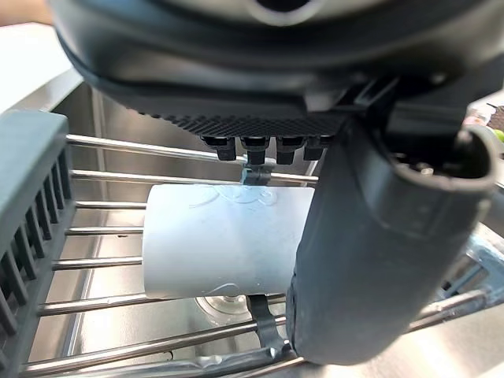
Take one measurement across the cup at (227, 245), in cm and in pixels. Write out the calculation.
True size ≈ 6.8 cm
Edge pixels: (227, 295), (228, 185)
Size in the image = √((228 − 227)² + (295 − 185)²) = 110 px
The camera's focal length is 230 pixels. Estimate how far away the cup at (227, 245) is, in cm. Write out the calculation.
Distance = focal length × true size ÷ size in the image = 230 × 6.8 ÷ 110 = 14.2 cm
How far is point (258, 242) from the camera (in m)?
0.138
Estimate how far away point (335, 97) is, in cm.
4.9
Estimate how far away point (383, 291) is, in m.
0.054
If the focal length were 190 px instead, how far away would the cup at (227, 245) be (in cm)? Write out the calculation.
Distance = focal length × true size ÷ size in the image = 190 × 6.8 ÷ 110 = 11.7 cm
